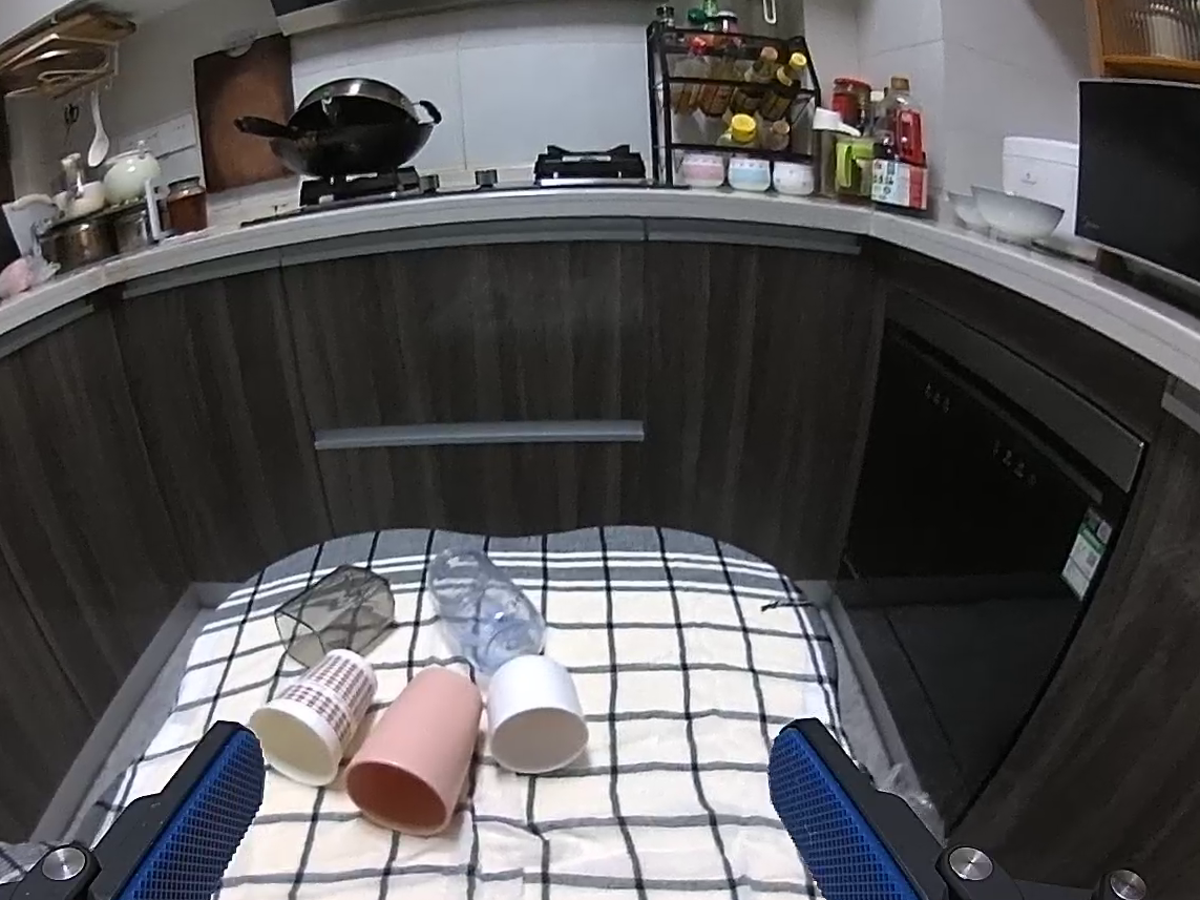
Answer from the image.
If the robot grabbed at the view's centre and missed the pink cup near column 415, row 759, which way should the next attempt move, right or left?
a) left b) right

a

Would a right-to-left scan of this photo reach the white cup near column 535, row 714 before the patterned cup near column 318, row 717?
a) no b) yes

b

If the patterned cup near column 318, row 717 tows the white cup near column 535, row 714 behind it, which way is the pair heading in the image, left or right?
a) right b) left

b

